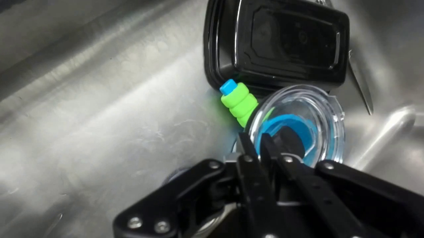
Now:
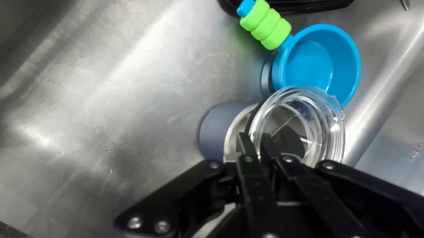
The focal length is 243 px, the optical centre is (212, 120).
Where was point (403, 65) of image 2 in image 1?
[364, 162]
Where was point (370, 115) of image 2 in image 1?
hidden
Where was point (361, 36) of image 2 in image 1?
hidden
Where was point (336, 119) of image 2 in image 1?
moved
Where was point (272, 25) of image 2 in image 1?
[248, 108]
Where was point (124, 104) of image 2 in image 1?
[94, 151]
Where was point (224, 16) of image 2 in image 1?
[208, 89]
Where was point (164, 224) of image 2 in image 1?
on the gripper
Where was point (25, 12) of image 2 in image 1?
[25, 51]
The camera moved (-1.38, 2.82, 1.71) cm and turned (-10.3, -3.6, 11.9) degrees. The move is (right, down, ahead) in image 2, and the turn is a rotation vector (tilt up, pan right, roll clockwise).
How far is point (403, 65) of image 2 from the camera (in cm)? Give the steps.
Match in image 1: (364, 162)
Lens distortion: small
Corrected for the turn = (364, 162) rotated by (10.3, 3.6, -11.9) degrees = (387, 84)
Disparity in y = 84 - 65 = 19 px
Pixels from centre = 84 - 120 = -36 px
Depth = (focal length * move down - pixels from centre * move ahead) / disparity = (243 * 2.82 - (-36) * 1.71) / 19 = (685.26 - (-61.56)) / 19 = 746.82 / 19 = 39.3 cm
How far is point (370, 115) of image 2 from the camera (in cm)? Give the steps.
Match in image 1: hidden, so can't triangulate
Depth by eye: about 39.0 cm
